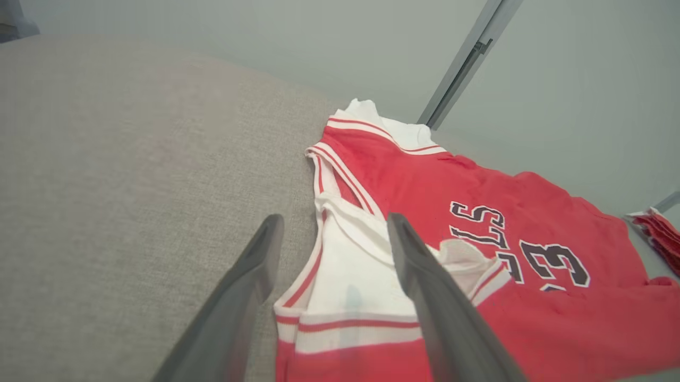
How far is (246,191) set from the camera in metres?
0.19

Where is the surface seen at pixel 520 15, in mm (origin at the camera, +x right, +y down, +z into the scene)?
(395, -419, 546)

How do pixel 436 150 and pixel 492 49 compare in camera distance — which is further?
pixel 492 49

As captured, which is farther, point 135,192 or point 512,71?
point 512,71

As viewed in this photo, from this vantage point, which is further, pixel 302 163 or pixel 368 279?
pixel 302 163

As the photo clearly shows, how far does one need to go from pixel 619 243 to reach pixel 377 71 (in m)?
0.55

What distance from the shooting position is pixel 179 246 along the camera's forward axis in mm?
145

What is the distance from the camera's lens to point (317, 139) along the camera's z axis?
26.6 centimetres

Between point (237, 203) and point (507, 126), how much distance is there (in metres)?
0.80

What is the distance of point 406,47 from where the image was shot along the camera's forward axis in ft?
1.92

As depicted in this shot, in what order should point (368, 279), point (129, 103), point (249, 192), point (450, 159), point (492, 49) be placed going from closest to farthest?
point (368, 279), point (249, 192), point (129, 103), point (450, 159), point (492, 49)

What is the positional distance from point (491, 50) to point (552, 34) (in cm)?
13.6

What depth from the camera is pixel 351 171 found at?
0.23 meters

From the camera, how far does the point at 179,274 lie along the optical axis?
13.6 cm

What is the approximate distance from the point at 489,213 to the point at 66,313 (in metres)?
0.31

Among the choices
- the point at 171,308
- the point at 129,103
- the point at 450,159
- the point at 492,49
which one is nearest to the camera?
the point at 171,308

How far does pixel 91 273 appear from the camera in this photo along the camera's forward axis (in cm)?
12.3

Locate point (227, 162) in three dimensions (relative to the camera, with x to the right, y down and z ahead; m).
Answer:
(-0.088, -0.033, 0.201)

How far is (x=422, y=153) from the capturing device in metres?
0.30

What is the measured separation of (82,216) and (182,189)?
0.175ft

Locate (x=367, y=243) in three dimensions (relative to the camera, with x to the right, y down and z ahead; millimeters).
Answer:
(17, 26, 173)

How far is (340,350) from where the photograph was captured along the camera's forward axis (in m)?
0.13

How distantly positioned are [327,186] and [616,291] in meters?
0.29
